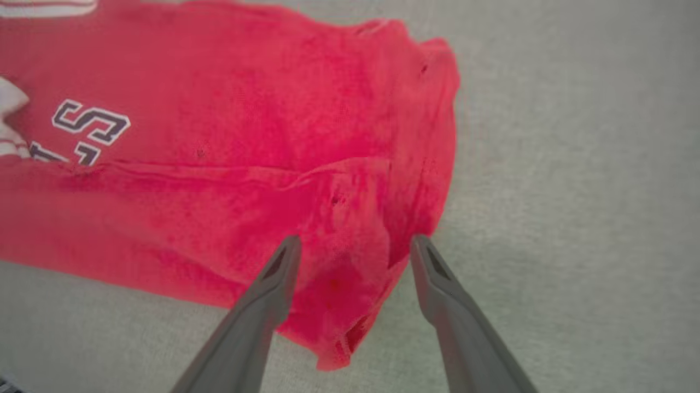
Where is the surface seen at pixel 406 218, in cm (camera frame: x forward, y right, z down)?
(14.5, 3.0, 1.2)

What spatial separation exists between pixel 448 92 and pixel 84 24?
0.289 m

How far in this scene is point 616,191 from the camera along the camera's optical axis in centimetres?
15.1

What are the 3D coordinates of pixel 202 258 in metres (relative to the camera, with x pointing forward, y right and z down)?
(0.150, -0.083, 0.035)

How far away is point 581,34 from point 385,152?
0.547 feet

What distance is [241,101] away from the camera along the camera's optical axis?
0.171m

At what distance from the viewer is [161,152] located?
173 millimetres

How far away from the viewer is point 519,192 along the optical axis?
15.4 centimetres

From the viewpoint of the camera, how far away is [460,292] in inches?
3.05

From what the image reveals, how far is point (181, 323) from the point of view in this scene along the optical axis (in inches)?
6.45

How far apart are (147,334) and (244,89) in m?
0.169

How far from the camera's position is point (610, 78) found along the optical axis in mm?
168

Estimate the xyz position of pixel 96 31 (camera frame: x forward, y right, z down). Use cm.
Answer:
(20.2, -20.3, -13.1)

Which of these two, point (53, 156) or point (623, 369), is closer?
point (623, 369)

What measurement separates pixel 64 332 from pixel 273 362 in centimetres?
15.6

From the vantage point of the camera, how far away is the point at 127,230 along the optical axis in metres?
0.160

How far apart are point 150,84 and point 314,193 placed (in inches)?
5.84

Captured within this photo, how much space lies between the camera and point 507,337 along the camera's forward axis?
14.0cm

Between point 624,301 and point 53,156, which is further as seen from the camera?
point 53,156

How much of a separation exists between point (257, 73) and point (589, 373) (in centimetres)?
25.5
